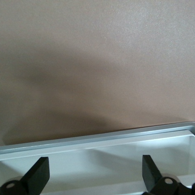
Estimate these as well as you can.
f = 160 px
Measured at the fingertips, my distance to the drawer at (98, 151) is 1 inch.
